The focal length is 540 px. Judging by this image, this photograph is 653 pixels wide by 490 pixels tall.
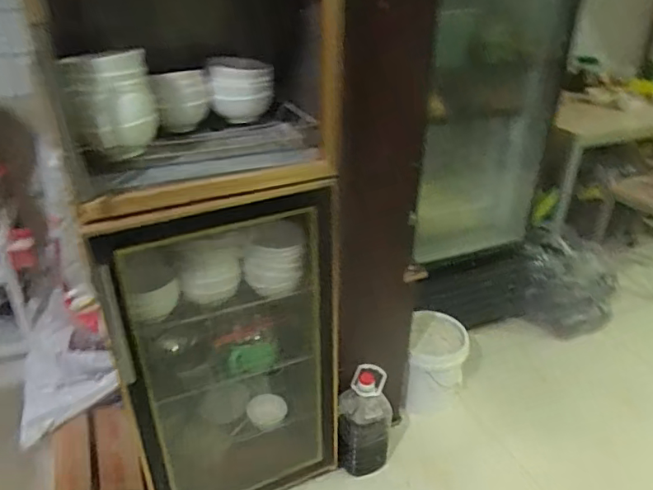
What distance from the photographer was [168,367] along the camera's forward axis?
132.7 cm

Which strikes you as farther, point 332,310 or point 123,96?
point 332,310

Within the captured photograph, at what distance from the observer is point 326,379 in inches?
62.07

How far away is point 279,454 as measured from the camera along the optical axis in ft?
5.143

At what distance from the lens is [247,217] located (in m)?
1.096

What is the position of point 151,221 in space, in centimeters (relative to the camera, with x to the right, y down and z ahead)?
(-33.7, -4.5, 103.2)

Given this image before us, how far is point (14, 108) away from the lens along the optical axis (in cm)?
192.3

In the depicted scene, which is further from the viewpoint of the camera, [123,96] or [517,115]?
[517,115]

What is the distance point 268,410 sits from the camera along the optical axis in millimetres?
1571

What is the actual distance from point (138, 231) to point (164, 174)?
12.2 cm

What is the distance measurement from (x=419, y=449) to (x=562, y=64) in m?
1.435

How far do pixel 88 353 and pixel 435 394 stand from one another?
1.151 m

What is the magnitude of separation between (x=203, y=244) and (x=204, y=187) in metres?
0.151

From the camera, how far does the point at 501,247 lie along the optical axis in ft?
6.946

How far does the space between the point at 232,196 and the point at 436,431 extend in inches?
45.47

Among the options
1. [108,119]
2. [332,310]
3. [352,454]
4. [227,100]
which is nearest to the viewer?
[108,119]

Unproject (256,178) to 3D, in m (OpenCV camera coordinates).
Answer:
(-0.144, -0.136, 1.097)

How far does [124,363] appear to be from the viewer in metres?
1.082

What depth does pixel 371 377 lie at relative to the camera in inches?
62.60

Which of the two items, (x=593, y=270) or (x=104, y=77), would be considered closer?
(x=104, y=77)

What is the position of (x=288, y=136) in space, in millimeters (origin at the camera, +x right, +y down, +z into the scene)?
(-82, -236, 1170)

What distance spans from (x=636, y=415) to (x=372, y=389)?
110.9cm

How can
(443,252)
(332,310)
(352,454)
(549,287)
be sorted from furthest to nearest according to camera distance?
(549,287)
(443,252)
(352,454)
(332,310)
